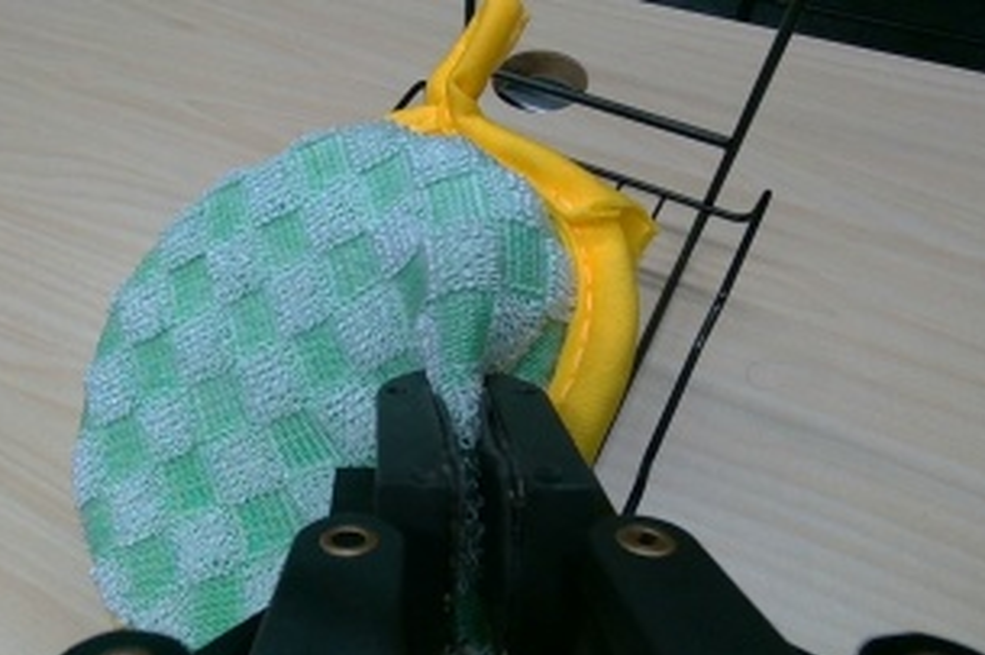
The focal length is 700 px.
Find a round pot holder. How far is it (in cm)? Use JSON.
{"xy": [421, 250], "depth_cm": 11.6}
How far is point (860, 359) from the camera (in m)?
0.27
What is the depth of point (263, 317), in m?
0.14
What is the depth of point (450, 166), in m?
0.12
